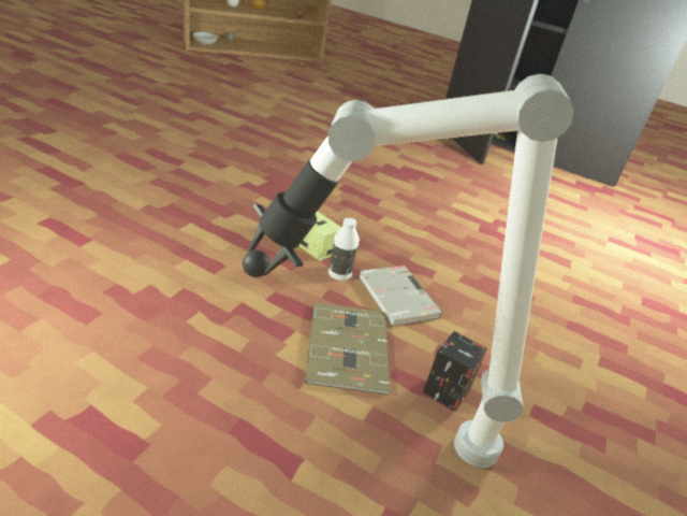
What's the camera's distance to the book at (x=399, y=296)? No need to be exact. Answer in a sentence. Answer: The distance between the lens and the book at (x=399, y=296) is 134 cm.
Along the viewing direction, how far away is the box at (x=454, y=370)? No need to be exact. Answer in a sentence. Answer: The box at (x=454, y=370) has a depth from the camera of 105 cm.
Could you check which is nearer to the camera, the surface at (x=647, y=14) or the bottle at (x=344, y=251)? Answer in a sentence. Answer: In the comparison between the surface at (x=647, y=14) and the bottle at (x=344, y=251), the closer to the camera is the bottle at (x=344, y=251).
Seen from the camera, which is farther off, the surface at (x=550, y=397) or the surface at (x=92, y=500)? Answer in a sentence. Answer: Ranking the surface at (x=550, y=397) and the surface at (x=92, y=500) by depth, the farther comes out as the surface at (x=550, y=397).
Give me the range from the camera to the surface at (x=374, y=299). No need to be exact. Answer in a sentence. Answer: The estimated depth of the surface at (x=374, y=299) from the camera is 134 cm.
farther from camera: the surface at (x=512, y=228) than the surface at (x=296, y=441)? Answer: No
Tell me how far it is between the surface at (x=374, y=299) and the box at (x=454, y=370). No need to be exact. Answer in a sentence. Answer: The box at (x=454, y=370) lies at a distance from the surface at (x=374, y=299) of about 34 cm.
